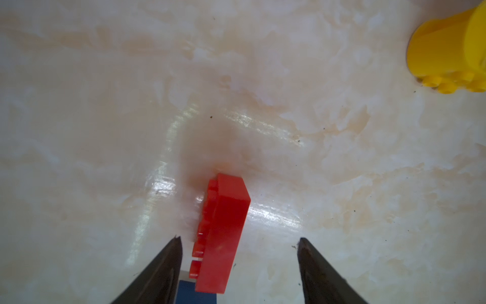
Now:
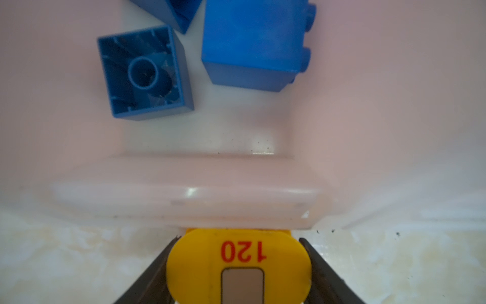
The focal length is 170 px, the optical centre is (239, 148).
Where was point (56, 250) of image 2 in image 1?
[314, 15]
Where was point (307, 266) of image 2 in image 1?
moved
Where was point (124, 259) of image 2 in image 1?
[361, 47]
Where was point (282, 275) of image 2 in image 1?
out of view
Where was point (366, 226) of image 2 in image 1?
out of view
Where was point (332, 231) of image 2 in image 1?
out of view
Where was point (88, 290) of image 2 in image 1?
[324, 66]
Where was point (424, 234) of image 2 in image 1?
out of view
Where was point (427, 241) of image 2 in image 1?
out of view
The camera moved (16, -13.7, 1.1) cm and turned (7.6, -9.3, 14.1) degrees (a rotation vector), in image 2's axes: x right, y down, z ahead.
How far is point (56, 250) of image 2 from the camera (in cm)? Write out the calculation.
Same point in image 1: (314, 15)
Lens distortion: small, but non-square pixels can throw off triangulation
Estimated depth ~ 10.4 cm
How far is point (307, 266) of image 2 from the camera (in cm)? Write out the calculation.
Same point in image 1: it moved, so can't triangulate
Estimated depth ~ 7.2 cm
